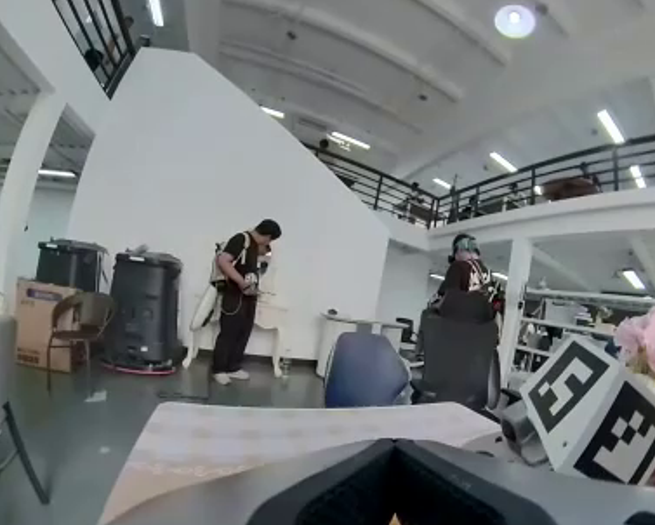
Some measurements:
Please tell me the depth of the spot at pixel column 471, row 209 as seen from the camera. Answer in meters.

4.85 m

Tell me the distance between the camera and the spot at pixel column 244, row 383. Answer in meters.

2.19 m

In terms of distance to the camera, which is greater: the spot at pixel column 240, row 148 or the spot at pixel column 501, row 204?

the spot at pixel column 501, row 204

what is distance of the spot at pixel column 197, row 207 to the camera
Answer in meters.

2.74 m

